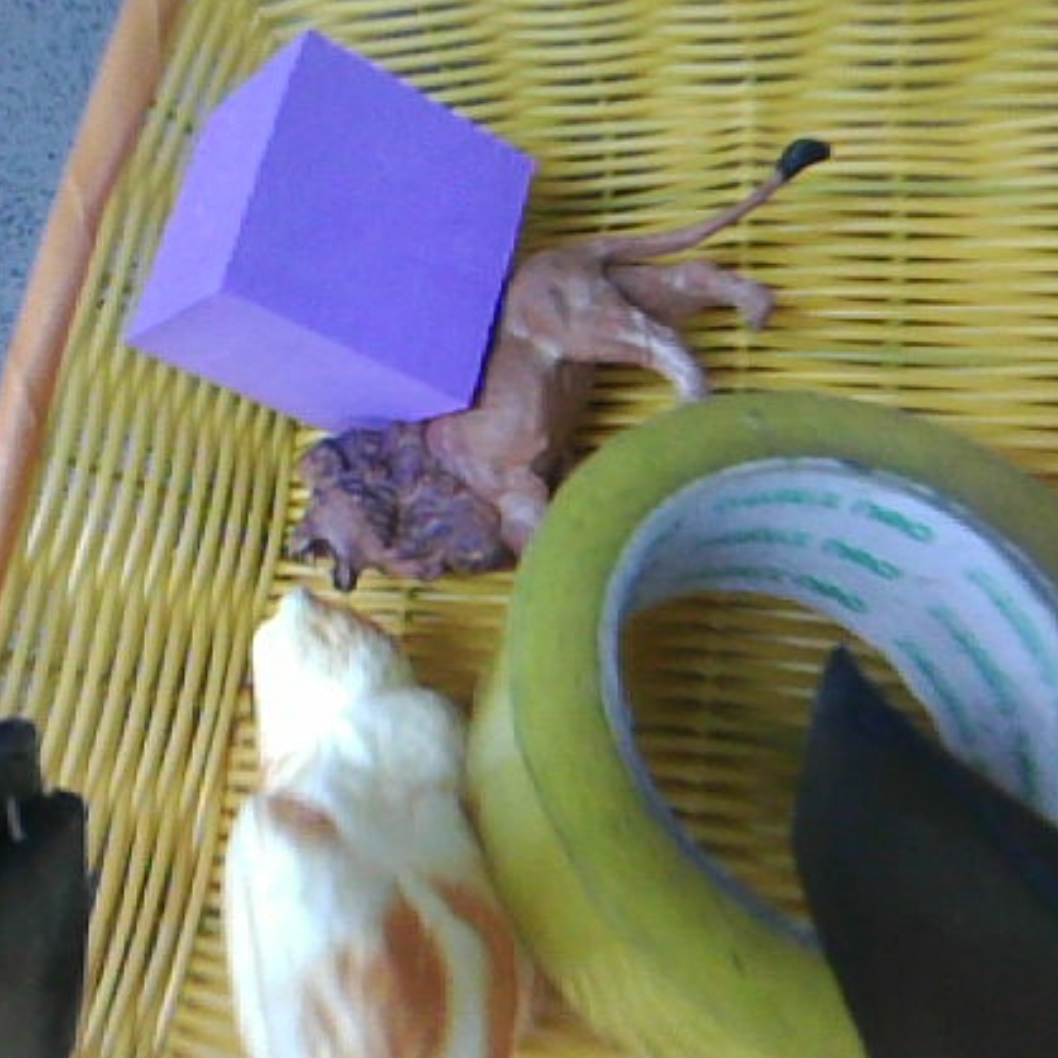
- How far does the tape near 844,507 lie from the point of view of this shot? Measure in mm.
= 219
- Planning a pinch grasp: is the purple block near 337,246 narrower than the 200 mm finger gap? (Y/N)
= Y.
- Estimate the distance between the camera and the purple block near 337,246. Measure in mm.
= 245
